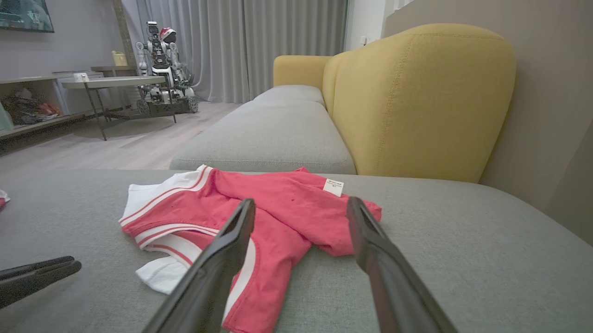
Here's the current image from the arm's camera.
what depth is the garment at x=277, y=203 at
11.0 in
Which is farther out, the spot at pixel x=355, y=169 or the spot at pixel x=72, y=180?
the spot at pixel x=355, y=169
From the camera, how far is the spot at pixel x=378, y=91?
21.7 in
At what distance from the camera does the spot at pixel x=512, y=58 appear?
18.2 in
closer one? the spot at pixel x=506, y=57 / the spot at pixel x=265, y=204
the spot at pixel x=265, y=204
